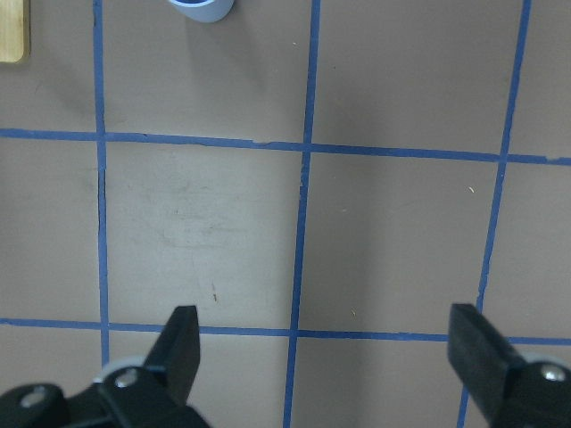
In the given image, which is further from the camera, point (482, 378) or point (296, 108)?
point (296, 108)

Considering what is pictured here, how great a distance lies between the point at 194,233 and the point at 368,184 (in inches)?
8.63

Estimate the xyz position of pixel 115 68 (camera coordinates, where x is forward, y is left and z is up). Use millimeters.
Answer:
(468, 199, 162)

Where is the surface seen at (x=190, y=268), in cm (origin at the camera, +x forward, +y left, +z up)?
(51.6, 12.7, -7.0)

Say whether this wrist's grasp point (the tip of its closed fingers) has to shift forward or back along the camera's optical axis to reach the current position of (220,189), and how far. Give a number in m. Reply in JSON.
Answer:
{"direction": "forward", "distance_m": 0.340}

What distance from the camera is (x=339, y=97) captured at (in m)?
0.484

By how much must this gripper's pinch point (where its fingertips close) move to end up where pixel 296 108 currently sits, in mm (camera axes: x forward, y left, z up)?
(325, 7, 160)

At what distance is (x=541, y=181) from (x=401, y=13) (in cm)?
26.5

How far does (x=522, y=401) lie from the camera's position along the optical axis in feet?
0.286

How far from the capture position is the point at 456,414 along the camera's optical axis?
572 millimetres

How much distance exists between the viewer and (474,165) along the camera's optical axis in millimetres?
506

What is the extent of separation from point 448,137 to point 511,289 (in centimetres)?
21.7

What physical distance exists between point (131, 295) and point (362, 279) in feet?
0.951

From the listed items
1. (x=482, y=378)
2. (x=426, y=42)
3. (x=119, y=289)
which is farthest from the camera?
(x=119, y=289)

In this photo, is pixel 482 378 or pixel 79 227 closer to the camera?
pixel 482 378

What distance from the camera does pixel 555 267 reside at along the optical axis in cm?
53.7

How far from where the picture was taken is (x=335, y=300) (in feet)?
1.747

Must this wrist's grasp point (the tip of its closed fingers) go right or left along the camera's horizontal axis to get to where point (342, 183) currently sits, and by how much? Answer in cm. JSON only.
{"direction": "right", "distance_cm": 4.8}

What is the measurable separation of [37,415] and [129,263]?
450 millimetres

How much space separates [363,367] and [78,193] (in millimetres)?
420

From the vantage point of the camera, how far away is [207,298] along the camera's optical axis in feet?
1.720

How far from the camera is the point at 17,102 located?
470 millimetres

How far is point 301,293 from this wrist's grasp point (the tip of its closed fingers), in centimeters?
37.5

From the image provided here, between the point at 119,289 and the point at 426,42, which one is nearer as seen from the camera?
the point at 426,42

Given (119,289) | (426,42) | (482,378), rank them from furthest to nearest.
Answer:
(119,289), (426,42), (482,378)

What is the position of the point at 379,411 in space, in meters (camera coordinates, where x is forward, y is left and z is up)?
(0.566, -0.118, -0.270)

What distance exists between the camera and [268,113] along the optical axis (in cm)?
48.4
